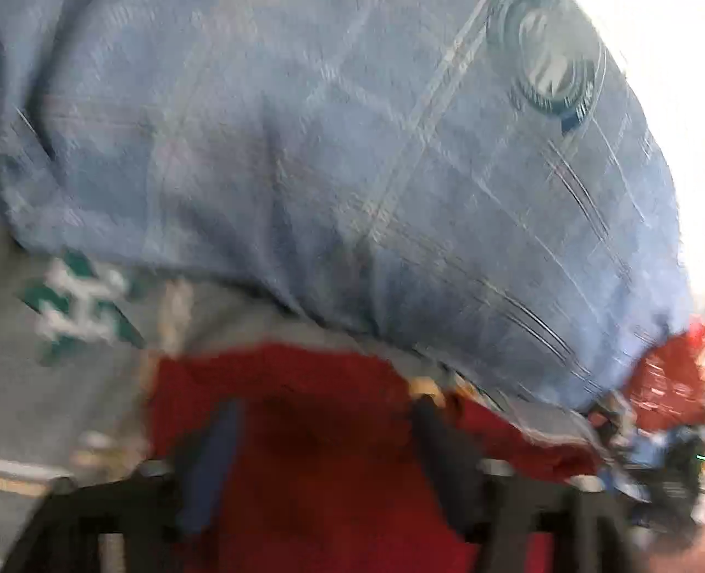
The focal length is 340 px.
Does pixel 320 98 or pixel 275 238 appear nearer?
pixel 320 98

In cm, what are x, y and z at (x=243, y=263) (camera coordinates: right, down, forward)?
(-8.1, -1.8, 24.2)

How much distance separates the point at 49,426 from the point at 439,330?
0.34 meters

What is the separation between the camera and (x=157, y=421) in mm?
141

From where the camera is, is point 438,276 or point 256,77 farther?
point 438,276

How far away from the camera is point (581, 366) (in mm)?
460

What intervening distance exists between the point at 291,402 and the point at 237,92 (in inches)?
7.81

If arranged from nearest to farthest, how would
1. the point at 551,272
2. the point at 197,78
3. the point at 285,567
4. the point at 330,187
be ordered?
the point at 285,567 → the point at 197,78 → the point at 330,187 → the point at 551,272

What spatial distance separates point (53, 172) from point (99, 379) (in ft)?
0.51

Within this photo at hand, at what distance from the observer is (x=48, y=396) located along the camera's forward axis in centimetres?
12.1

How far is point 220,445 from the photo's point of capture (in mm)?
84

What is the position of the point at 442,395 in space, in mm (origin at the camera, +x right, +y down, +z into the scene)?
(89, 104, 308)

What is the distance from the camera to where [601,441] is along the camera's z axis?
1.763 ft

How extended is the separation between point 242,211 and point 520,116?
248mm

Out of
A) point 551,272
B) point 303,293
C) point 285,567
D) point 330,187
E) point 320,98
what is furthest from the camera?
point 551,272

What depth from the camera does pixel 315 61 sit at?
0.610ft

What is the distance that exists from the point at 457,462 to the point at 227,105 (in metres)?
0.22

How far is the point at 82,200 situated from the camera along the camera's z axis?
0.18m

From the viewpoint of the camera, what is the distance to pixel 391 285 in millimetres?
291

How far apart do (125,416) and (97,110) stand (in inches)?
7.50

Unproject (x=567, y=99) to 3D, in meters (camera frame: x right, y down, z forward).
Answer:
(0.214, -0.187, 0.247)

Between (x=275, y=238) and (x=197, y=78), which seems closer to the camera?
(x=197, y=78)

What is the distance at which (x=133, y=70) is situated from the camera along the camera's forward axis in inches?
5.85
